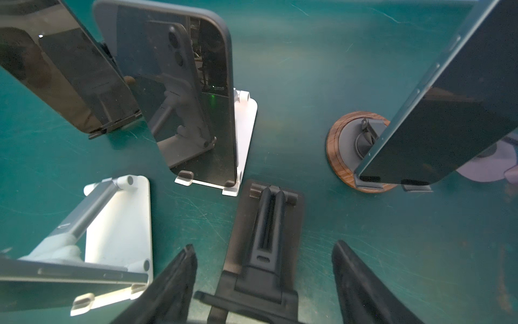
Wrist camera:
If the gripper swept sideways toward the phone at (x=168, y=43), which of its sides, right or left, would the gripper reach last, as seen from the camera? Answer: left
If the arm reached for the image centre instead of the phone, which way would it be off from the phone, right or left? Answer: right
